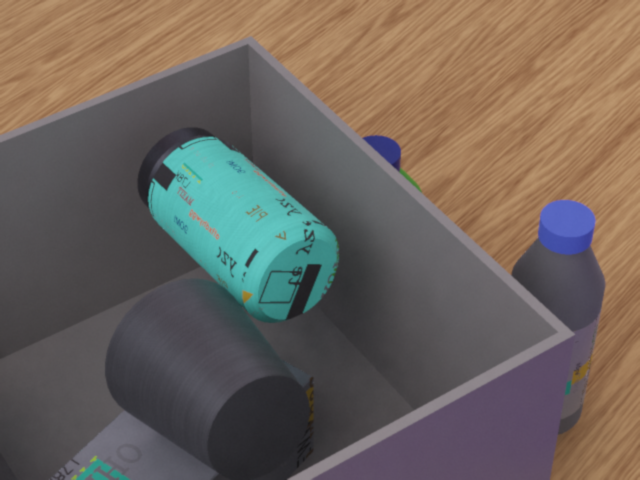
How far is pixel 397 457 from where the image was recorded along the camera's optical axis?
71.1 centimetres

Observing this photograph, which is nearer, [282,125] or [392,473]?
[392,473]

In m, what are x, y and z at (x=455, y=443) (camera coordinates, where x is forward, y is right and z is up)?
(0.736, 0.067, -0.100)

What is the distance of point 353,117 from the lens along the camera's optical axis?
1.131 meters

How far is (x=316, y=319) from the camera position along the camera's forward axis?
0.976 metres

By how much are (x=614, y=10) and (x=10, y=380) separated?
0.593 m

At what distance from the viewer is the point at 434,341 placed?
33.90 inches

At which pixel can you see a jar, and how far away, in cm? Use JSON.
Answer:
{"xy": [238, 224], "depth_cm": 80.7}

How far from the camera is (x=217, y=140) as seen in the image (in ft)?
2.849

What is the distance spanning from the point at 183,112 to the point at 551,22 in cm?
41.8

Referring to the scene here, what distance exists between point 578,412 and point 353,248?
6.68 inches

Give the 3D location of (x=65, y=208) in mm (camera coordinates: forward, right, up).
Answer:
(907, -154, 19)

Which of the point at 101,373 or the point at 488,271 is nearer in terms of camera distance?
the point at 488,271

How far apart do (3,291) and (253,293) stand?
0.198 metres

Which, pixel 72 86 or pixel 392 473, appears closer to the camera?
pixel 392 473

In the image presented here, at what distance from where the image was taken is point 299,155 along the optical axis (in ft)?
3.003

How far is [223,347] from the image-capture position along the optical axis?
0.749m

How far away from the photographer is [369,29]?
121.2 centimetres
